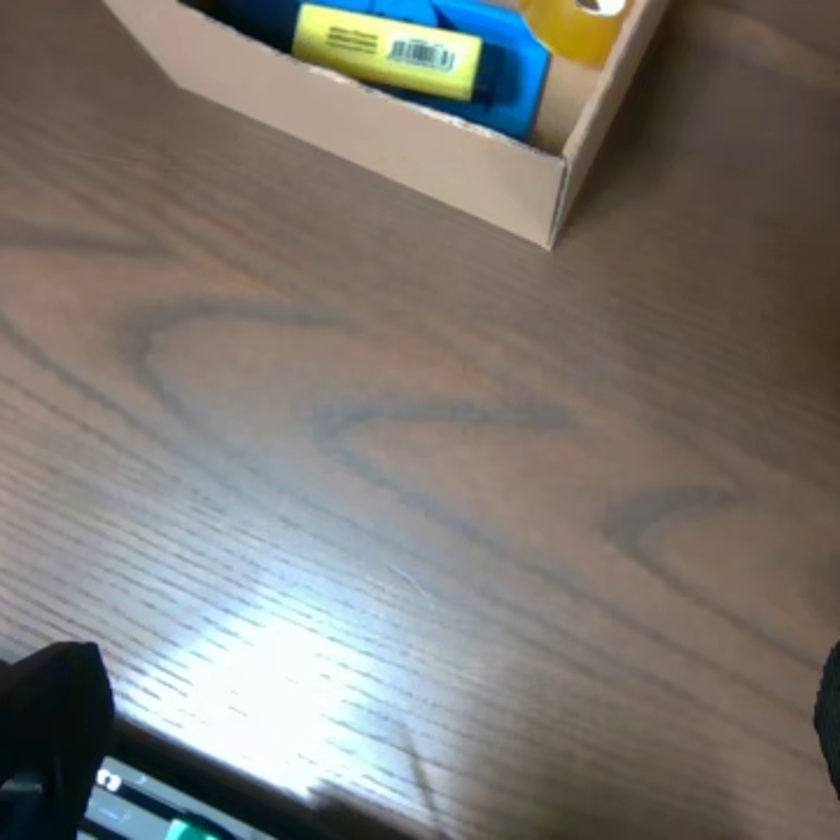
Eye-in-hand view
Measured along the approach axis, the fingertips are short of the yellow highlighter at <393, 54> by 265 mm.
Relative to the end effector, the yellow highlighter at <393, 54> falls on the left.
